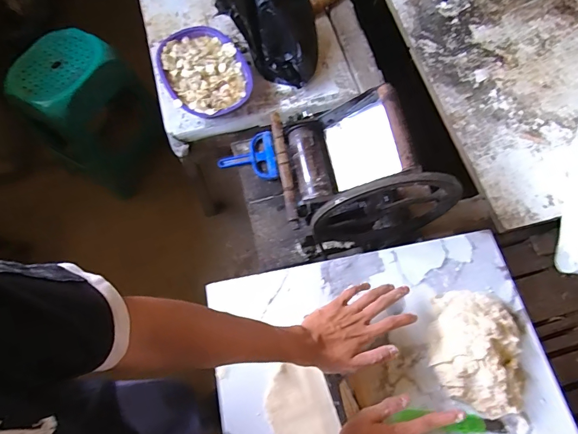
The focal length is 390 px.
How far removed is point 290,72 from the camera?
3.518 feet

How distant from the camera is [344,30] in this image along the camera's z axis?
1.18m

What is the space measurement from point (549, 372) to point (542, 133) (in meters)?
0.67

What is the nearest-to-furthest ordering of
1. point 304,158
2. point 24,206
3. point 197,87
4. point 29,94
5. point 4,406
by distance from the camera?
point 4,406
point 304,158
point 197,87
point 29,94
point 24,206

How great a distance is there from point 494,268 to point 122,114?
1.39 meters

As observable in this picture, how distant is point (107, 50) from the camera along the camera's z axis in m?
1.26

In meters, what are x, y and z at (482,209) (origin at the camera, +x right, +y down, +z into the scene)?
(0.470, -0.019, 0.942)

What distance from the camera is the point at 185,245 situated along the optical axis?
1695 mm

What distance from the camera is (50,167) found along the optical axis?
5.287 feet

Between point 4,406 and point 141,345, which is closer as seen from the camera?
point 4,406

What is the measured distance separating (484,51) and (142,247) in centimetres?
150.4

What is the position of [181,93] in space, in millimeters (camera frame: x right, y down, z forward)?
(-284, -327, 1028)

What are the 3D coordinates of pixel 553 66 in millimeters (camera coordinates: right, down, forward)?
(754, -428, 1103)

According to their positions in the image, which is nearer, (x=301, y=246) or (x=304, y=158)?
(x=304, y=158)

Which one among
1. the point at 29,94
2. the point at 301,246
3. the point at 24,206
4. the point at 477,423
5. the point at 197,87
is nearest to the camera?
the point at 477,423

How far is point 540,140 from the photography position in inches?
39.47

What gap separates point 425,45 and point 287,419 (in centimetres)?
105.5

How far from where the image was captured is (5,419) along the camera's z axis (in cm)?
26.4

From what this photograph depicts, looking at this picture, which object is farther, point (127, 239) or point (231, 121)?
point (127, 239)

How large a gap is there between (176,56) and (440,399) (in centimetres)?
101.1

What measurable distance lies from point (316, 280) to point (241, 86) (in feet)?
2.03

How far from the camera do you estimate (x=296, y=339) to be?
50.8 cm

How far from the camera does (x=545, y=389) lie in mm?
580
